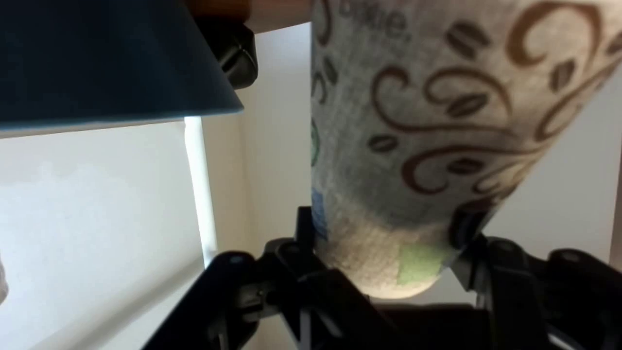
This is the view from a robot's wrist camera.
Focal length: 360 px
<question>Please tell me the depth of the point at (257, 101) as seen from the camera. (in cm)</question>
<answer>Looks like 136.0 centimetres.</answer>
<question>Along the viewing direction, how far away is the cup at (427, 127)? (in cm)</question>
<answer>Around 7.8 centimetres.</answer>
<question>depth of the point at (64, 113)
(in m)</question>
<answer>It's about 0.116 metres away.</answer>
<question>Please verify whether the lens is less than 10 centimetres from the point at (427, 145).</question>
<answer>yep</answer>
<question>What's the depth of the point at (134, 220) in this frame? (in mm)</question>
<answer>The depth is 1118 millimetres.</answer>
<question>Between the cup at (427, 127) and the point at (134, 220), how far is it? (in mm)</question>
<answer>About 1202 millimetres apart.</answer>
